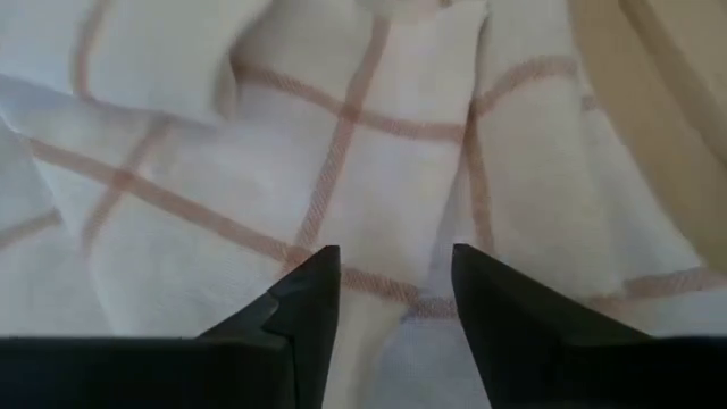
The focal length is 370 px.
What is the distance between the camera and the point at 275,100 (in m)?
0.133

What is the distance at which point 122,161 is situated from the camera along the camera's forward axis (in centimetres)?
12.9

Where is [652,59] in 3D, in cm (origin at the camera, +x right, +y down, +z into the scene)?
(12.0, -6.1, 15.1)

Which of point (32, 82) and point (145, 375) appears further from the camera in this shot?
point (32, 82)

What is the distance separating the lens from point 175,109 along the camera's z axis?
124 millimetres

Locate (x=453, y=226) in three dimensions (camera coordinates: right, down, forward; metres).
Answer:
(0.031, 0.007, 0.127)

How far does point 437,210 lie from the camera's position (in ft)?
0.406

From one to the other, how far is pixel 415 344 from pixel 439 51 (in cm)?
10.6

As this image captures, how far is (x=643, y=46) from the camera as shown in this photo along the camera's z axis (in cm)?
15.3

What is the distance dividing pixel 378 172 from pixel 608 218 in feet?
0.257

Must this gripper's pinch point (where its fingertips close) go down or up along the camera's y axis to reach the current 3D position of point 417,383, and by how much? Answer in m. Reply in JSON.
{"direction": "down", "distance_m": 0.039}

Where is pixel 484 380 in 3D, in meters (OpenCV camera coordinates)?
(0.028, 0.041, 0.086)

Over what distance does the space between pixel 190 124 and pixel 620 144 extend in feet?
0.514

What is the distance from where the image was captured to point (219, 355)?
3.5 cm

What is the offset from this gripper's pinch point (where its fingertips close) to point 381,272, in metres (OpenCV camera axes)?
(-0.005, 0.003, 0.010)

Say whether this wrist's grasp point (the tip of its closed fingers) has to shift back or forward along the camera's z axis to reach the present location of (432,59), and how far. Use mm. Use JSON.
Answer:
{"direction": "forward", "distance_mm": 30}

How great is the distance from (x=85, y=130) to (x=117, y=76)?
0.088ft

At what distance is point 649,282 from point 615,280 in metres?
0.012

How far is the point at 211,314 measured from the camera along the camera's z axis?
0.385 feet

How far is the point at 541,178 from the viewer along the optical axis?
0.406 feet

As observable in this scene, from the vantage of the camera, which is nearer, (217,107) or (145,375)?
(145,375)

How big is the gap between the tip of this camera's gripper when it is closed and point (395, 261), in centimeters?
1.0

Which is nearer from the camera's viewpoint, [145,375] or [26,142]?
[145,375]

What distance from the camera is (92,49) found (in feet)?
0.399

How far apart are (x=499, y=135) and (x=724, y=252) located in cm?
9.2
